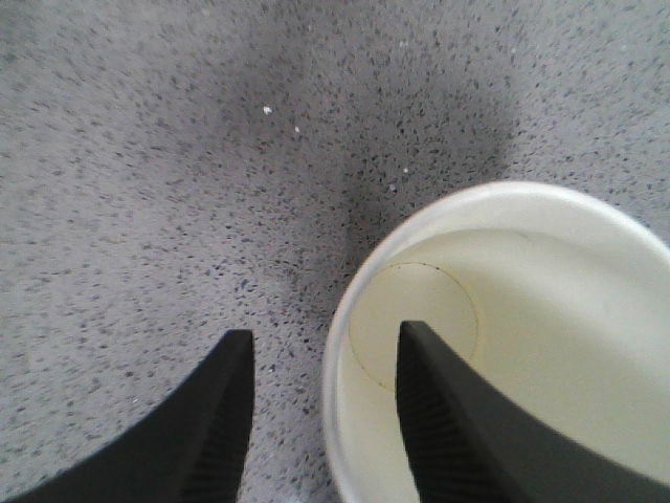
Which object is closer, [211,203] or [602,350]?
[602,350]

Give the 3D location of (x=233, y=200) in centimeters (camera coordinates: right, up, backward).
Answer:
(-4.3, 1.4, -24.5)

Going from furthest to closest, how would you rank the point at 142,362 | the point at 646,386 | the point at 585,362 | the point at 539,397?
the point at 142,362 → the point at 539,397 → the point at 585,362 → the point at 646,386

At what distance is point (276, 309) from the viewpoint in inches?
9.43

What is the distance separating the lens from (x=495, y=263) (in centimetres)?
18.7

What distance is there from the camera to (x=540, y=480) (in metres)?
0.061

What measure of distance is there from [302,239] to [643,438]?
5.97 inches

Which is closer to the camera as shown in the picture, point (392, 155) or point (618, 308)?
point (618, 308)

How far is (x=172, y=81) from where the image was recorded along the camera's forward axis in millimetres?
251

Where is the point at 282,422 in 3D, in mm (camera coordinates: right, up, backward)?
(-19, -88, -234)

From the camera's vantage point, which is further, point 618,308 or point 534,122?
point 534,122

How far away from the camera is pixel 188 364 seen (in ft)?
0.774

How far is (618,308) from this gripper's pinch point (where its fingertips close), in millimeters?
82

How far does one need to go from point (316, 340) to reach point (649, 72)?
0.209 metres

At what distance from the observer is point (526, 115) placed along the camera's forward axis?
25.2cm

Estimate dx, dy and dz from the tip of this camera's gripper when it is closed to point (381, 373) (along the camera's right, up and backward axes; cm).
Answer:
(2.7, -3.6, -11.7)

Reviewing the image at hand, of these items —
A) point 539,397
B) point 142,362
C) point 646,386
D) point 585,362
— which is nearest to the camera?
point 646,386

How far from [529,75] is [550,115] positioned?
22 millimetres

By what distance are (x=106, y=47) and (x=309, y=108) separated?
103mm

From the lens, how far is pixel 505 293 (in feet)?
0.643

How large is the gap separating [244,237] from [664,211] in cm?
20.0

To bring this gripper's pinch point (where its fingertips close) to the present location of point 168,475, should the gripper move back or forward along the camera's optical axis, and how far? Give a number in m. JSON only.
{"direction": "back", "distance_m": 0.057}

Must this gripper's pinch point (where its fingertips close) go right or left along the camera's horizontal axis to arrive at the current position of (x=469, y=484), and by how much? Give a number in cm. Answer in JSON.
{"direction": "right", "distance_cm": 2.0}

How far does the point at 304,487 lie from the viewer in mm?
231

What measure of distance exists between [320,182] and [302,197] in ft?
0.038

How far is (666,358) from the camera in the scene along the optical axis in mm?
129

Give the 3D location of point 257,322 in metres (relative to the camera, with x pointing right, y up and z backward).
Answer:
(-0.031, -0.043, -0.239)
